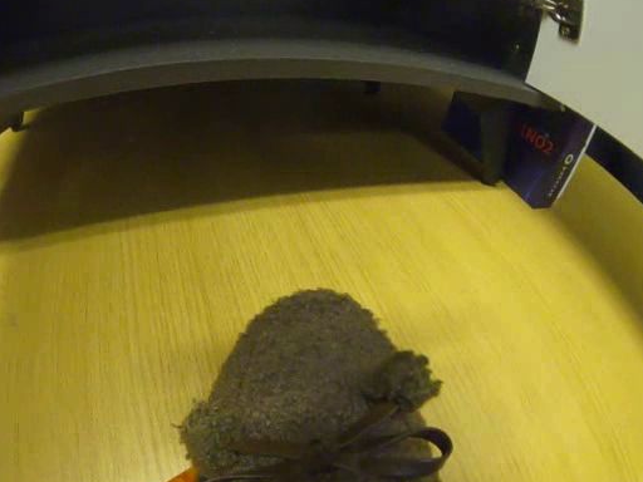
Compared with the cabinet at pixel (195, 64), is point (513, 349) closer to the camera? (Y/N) N
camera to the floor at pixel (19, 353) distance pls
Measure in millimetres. ~169 mm
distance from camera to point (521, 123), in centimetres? ~35.8 cm
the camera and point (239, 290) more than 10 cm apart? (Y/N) Y
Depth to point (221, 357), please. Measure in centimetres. ~19.7 cm
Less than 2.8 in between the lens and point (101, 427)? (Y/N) N
